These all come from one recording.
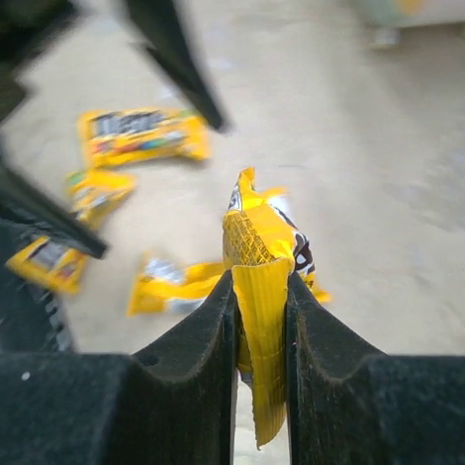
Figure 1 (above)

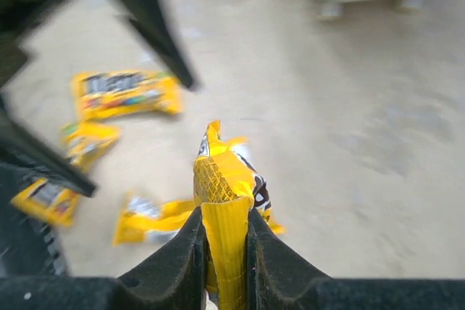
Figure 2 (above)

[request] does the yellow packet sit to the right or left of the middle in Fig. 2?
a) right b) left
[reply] b) left
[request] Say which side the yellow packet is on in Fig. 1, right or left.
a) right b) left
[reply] b) left
